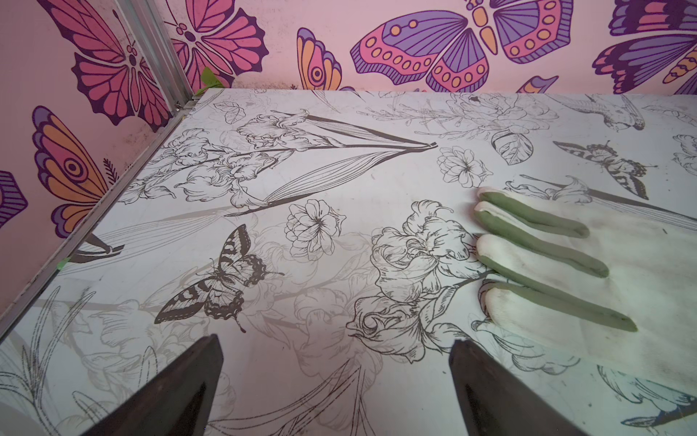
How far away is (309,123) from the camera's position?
0.33 meters

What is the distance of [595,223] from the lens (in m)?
0.20

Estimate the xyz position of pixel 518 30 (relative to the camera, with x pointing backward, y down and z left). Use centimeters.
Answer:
(-34.0, -24.0, -25.4)

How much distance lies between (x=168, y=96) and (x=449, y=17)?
44.3 centimetres

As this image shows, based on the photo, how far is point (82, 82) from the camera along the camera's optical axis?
0.919ft

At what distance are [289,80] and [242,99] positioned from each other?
0.271ft

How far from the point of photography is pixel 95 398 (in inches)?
5.68

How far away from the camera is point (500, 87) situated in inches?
15.29

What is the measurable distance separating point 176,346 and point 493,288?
0.722 ft

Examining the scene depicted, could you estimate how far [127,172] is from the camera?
1.065 ft

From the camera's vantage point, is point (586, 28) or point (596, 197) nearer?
point (596, 197)

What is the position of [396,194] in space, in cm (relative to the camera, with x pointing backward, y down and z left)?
(-24.4, -1.8, -5.9)

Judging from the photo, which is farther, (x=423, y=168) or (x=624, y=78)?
(x=624, y=78)

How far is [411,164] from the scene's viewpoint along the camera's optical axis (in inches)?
10.72

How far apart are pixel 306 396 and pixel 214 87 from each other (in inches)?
17.59

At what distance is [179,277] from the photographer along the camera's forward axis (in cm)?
19.2

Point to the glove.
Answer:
(642,287)

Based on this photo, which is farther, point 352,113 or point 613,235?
point 352,113
